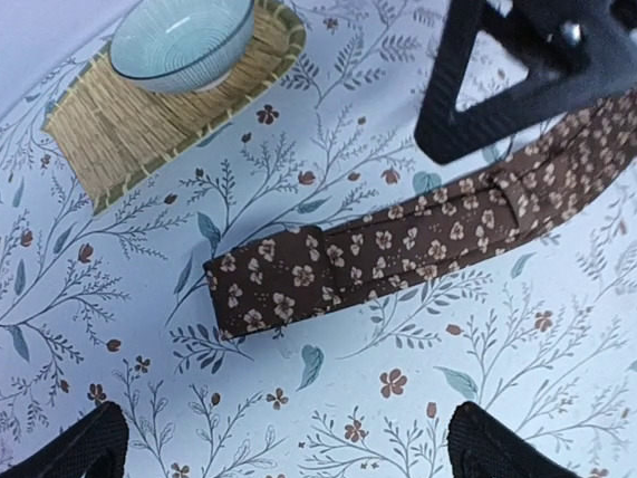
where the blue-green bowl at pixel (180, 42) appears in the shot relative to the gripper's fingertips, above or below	above
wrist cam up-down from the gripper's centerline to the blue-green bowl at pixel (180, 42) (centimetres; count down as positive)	-11.0
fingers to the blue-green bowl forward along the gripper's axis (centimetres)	24.9
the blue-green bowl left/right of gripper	left
